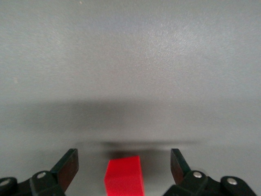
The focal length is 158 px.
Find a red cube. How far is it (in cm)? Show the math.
Location: (124, 177)
Edge pixels: (104, 179), (142, 175)
Size in pixels = sqrt((142 - 104)^2 + (179 - 175)^2) = 38 px
Real size: about 3.5 cm
Distance from the camera = focal length * real size / size in pixels = 158 * 3.5 / 38 = 14.6 cm
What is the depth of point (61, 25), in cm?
16.0
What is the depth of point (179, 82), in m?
0.17
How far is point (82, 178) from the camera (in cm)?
18.1
